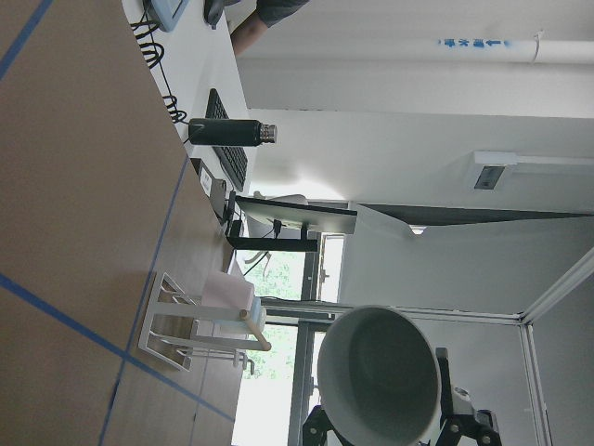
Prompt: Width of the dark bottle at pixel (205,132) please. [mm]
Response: About 66mm

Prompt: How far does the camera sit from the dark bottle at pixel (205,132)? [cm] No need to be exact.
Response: About 113cm

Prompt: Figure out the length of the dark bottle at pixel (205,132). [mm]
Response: About 226mm

